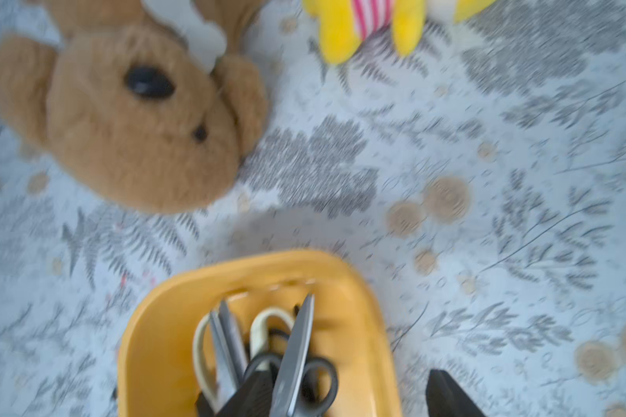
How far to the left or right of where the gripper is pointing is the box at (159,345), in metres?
0.130 metres left
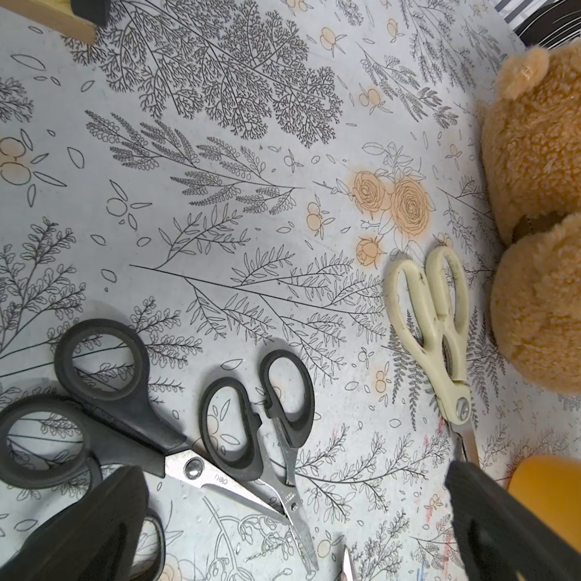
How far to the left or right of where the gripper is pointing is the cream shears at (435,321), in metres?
0.103 metres right
